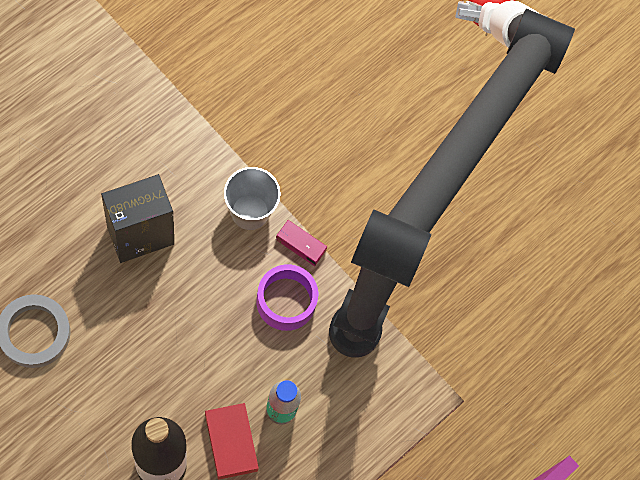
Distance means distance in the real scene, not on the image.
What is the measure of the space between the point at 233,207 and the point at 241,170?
0.091 meters

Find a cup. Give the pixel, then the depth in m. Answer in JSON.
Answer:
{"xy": [251, 197], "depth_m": 2.342}

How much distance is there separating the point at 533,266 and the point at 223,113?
776mm

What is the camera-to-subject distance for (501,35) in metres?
1.919

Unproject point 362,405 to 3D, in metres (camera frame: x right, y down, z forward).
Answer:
(0.066, 0.256, 2.258)

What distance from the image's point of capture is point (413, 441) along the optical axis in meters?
2.247

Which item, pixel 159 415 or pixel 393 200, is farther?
pixel 393 200

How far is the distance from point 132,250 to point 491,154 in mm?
1284

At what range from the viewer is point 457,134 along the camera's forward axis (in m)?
1.661

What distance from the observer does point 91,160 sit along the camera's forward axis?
2343 mm

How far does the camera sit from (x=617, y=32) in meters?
3.447

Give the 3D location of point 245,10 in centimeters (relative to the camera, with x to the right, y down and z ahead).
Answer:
(-17.3, -53.2, 338.5)

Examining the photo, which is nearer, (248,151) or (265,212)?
(265,212)

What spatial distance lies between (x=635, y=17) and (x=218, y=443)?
5.801 ft

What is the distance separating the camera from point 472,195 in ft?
10.799

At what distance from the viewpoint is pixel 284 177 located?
3.267 m

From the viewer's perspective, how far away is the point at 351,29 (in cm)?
339.2

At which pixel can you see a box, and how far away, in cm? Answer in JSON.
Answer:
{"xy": [301, 243], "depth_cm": 230.3}
